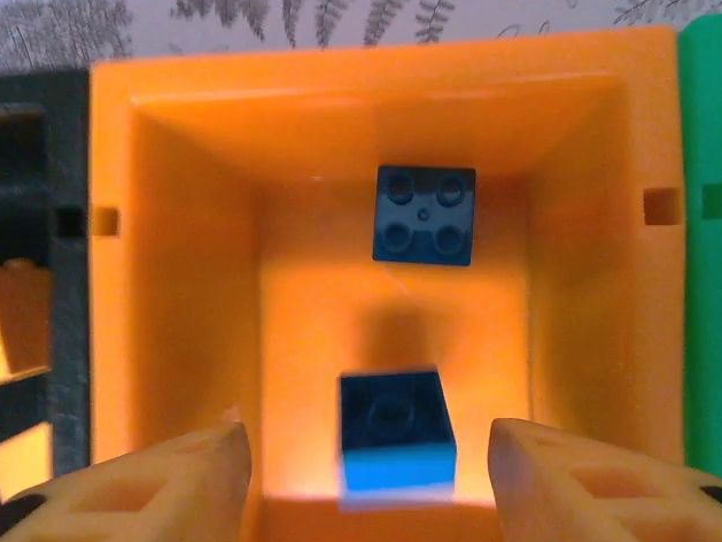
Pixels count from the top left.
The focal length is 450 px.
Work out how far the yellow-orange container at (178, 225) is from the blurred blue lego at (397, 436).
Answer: 3.1in.
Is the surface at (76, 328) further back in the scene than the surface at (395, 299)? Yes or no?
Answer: No.
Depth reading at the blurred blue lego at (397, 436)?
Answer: 4.6in.
